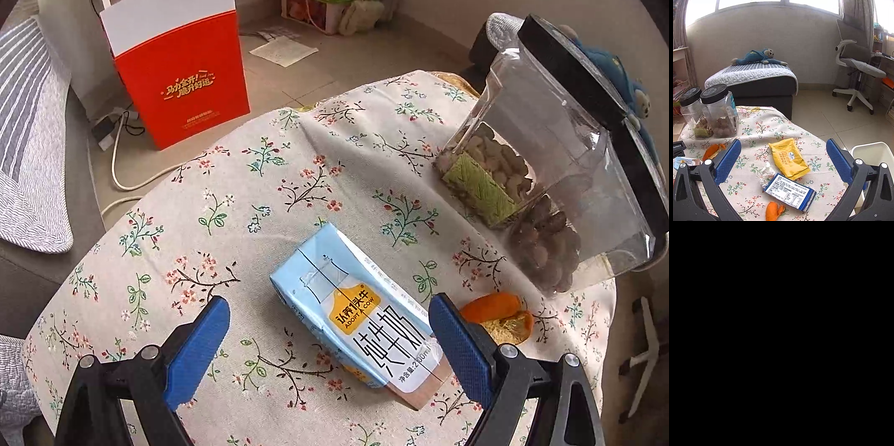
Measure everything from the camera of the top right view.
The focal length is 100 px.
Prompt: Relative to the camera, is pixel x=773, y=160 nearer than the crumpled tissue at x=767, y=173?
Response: no

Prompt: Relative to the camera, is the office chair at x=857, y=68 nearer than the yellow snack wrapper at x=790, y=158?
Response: no

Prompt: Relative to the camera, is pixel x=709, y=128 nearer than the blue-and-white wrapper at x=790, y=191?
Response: no

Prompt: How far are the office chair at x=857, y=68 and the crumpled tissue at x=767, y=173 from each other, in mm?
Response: about 993 mm

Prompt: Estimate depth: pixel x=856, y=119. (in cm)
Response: about 80.0 cm

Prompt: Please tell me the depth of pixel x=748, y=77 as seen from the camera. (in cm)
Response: about 51.3 cm

